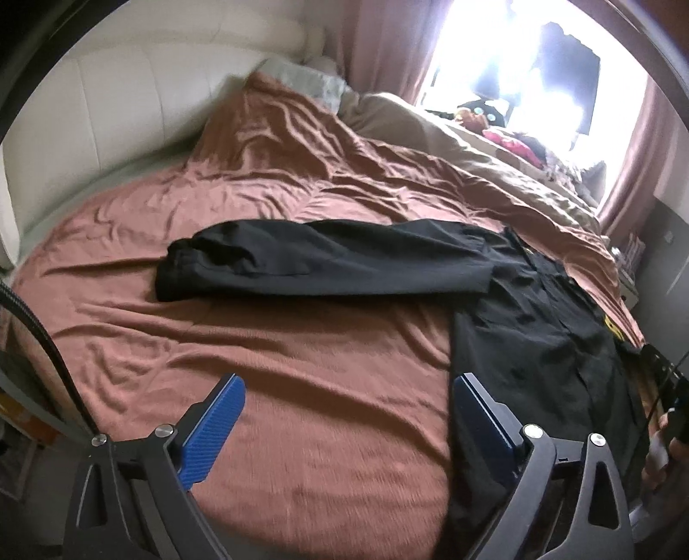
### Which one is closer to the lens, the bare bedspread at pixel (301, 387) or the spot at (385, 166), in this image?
bare bedspread at pixel (301, 387)

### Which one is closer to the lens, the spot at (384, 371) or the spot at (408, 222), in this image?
spot at (384, 371)

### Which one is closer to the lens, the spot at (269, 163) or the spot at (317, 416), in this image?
spot at (317, 416)

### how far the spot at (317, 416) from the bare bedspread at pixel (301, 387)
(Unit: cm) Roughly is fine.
3

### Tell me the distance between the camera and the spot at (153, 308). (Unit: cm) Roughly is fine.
23

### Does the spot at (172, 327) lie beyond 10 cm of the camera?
Yes.

